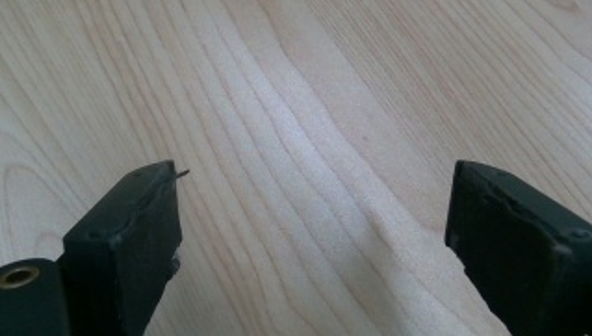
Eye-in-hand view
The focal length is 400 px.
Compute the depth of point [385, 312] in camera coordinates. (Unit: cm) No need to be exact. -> Close to 14cm.
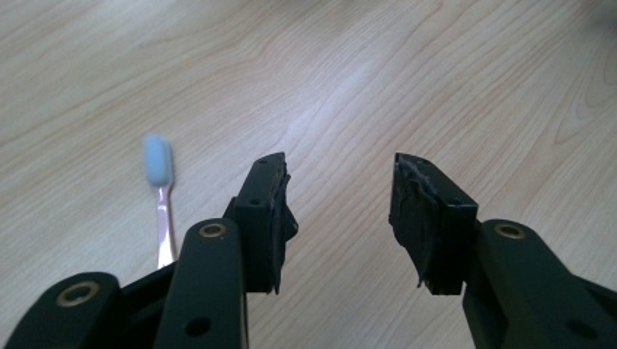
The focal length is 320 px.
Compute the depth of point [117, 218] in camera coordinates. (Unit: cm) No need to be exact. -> Close to 16cm.
